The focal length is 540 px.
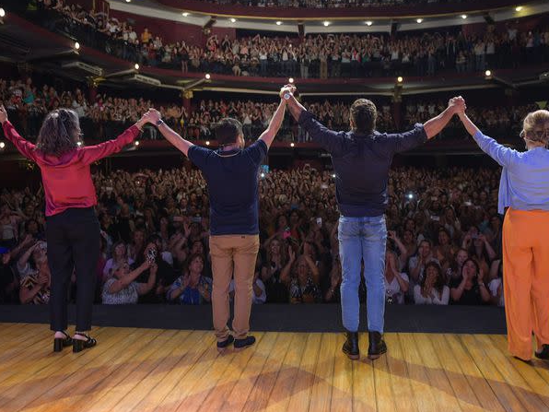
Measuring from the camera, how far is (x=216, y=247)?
372 cm

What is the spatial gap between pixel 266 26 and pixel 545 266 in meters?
25.1

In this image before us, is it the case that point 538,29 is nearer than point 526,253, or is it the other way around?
point 526,253

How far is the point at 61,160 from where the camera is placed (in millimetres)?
3706

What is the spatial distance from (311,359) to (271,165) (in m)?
24.2

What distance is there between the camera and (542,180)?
3.26m

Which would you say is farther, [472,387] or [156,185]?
[156,185]

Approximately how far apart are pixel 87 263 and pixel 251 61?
2107 centimetres

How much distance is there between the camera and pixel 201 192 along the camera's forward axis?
1101 centimetres

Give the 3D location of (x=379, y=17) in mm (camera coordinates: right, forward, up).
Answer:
(4764, 24106, 8608)

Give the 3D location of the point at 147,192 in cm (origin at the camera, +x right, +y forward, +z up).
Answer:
(-280, 1209, 31)

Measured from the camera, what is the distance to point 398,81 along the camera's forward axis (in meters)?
22.5

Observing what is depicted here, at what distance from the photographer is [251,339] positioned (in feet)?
12.7

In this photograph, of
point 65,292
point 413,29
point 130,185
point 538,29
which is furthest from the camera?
point 413,29

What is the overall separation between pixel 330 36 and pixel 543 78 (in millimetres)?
10604

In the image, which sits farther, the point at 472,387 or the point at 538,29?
the point at 538,29

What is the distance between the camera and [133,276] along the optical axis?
493 centimetres

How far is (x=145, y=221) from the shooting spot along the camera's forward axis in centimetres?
763

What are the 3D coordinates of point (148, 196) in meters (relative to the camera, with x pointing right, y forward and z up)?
(-2.46, 10.70, 0.18)

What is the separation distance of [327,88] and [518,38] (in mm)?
8242

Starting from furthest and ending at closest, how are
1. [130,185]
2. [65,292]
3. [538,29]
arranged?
1. [538,29]
2. [130,185]
3. [65,292]

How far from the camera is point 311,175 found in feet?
54.8

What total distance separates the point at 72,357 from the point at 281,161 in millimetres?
23924
